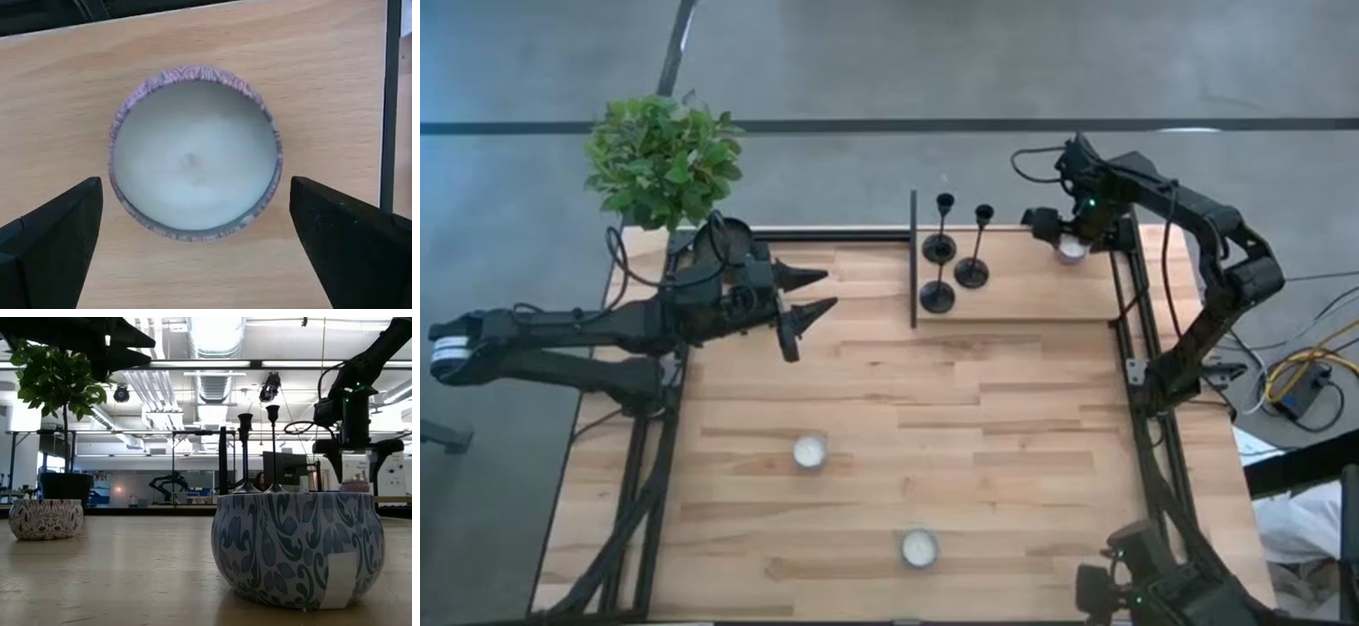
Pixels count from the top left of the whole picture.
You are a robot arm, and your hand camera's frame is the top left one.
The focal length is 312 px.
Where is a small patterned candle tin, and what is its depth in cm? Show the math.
Position in the image: (195, 147)
Opposite edges: (109, 154), (281, 154)
Size in pixels = 281 − 109 = 172 px
Real size ≈ 6.1 cm
Distance from the camera = focal length × real size ÷ size in pixels = 312 × 6.1 ÷ 172 = 11.1 cm
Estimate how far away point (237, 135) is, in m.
0.112
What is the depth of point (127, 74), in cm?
13.3
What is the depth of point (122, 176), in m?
0.109
